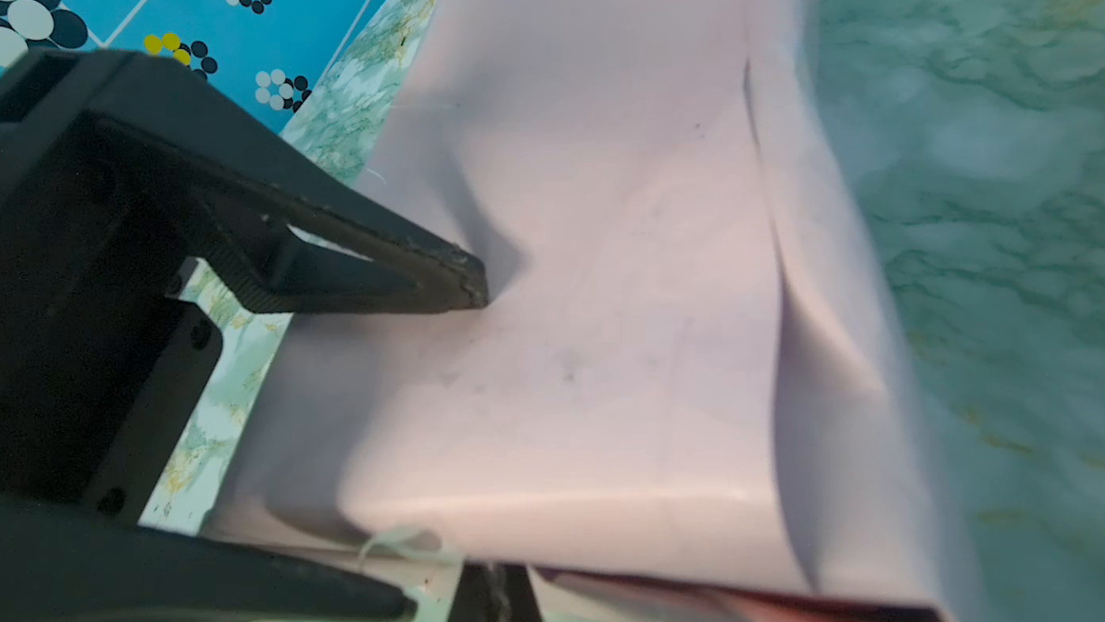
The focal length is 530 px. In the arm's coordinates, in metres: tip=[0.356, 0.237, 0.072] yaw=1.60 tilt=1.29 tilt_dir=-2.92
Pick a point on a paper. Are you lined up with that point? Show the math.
Paper: pixel (657, 431)
Spot straight below the gripper: (482, 575)
Error right in the picture ≈ 0.042 m
Error up in the picture ≈ 0.003 m
Picture right, in the arm's axes = (cos(yaw), sin(yaw)) = (cos(1.60), sin(1.60)) = (-0.029, 1.000)
Picture up, in the arm's axes = (-sin(yaw), cos(yaw)) = (-1.000, -0.029)
Move = error right · picture right + error up · picture up = 0.042 · (-0.029, 1.000) + 0.003 · (-1.000, -0.029) = (-0.004, 0.042) m
Goal = tip + move = (0.356, 0.237) + (-0.004, 0.042) = (0.352, 0.279) m
Length of the move = √((-0.004)² + 0.042²) = 0.042 m
Lined up (within 0.02 m)? 0.042 ≥ 0.02, so no
